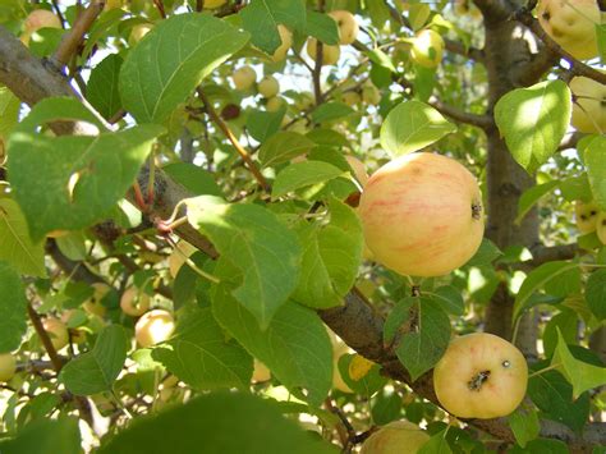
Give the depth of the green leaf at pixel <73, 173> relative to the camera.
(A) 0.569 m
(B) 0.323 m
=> (B)
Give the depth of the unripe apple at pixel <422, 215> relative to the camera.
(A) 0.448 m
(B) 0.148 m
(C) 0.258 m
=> (A)
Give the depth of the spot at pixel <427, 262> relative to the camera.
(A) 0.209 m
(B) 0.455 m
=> (B)
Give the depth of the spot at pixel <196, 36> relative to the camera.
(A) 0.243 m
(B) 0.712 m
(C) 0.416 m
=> (C)
